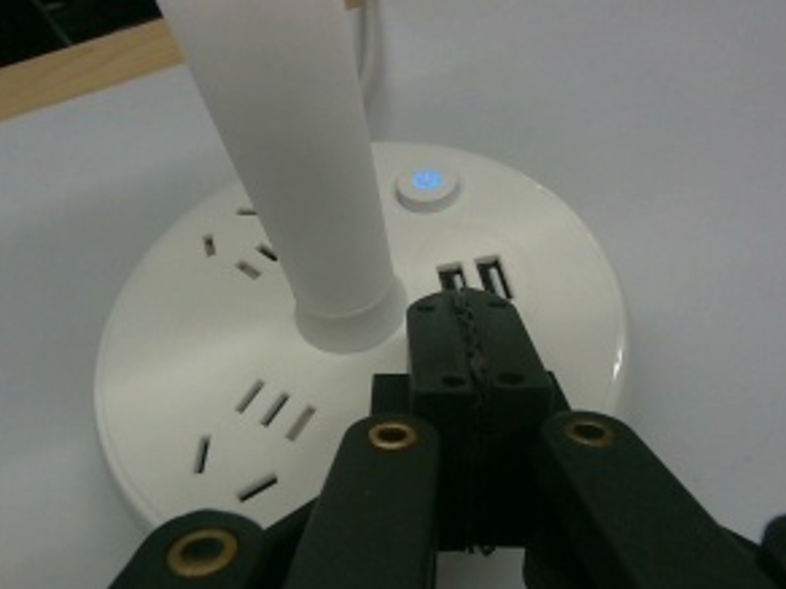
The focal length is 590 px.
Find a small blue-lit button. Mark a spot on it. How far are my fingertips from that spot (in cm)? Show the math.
Where the fingertips would meet: pixel (451, 361), depth ≈ 11.4 cm
Small blue-lit button: pixel (432, 181), depth ≈ 14.4 cm
Forward = object depth - fingertip depth = 14.4 - 11.4 = 3.0 cm
Right of the fingertips ≈ -0.2 cm
Down from the fingertips ≈ -4.2 cm
Straight-line distance = sqrt(forward^2 + right^2 + down^2) = sqrt(3.0^2 + (-0.2)^2 + (-4.2)^2) = 5.2 cm
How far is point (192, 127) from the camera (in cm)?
22.3
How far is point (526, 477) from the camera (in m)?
0.080
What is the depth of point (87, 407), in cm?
15.6
